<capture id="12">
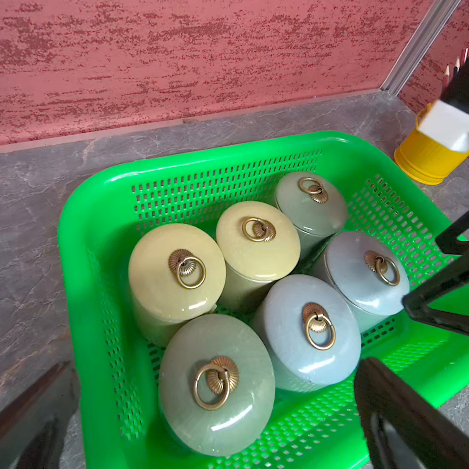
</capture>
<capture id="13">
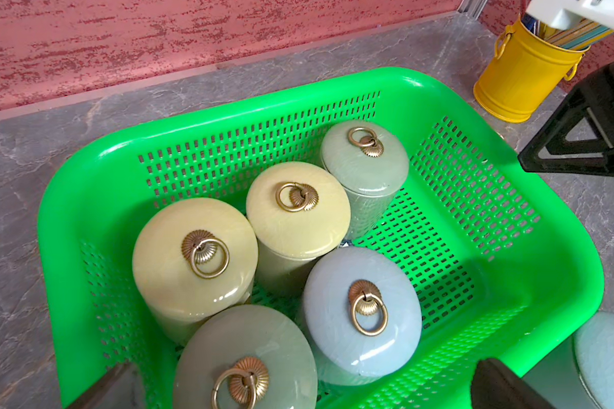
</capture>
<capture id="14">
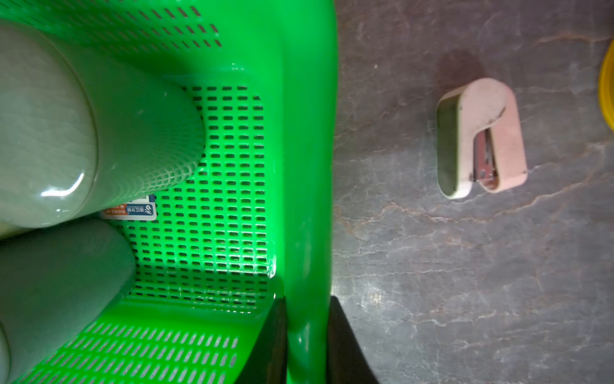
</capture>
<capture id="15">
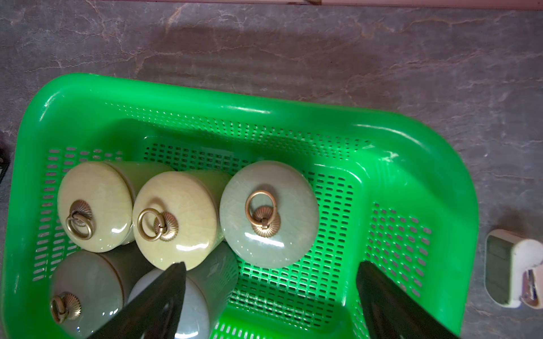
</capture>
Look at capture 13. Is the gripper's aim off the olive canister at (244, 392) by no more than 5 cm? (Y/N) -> N.
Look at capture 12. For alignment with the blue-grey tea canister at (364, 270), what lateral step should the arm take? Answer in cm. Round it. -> For the blue-grey tea canister at (364, 270): 14 cm right.
